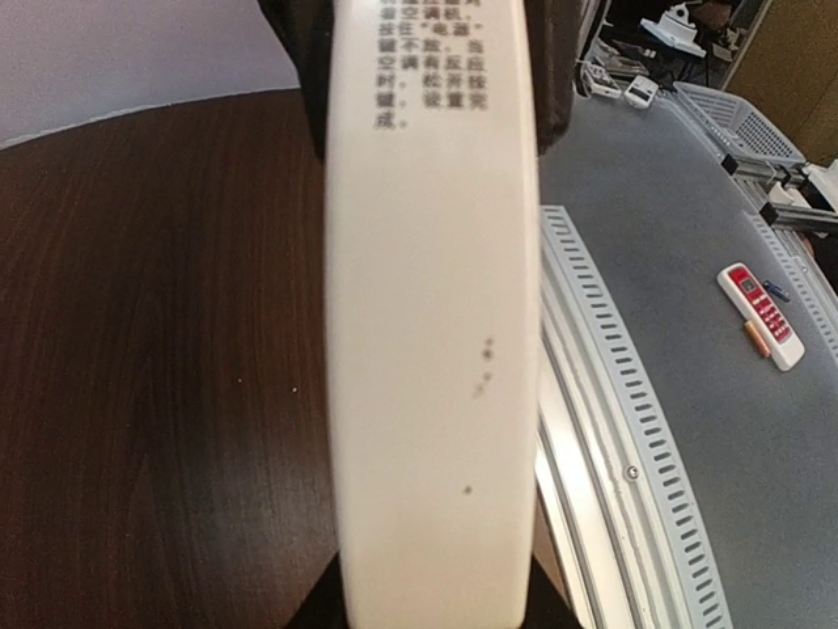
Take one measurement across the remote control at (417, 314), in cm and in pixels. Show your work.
Actual size ≈ 2.7 cm
Opposite edges: (326, 314), (538, 314)
Size in pixels = 538 − 326 = 212 px
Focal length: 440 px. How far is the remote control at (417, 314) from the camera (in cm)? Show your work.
Distance = focal length × actual size ÷ size in pixels = 440 × 2.7 ÷ 212 = 5.6 cm
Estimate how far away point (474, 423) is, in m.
0.06
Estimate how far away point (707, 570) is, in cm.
25.8
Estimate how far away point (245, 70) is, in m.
0.51
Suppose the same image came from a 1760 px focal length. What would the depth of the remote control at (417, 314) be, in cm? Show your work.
Distance = focal length × actual size ÷ size in pixels = 1760 × 2.7 ÷ 212 = 22.4 cm
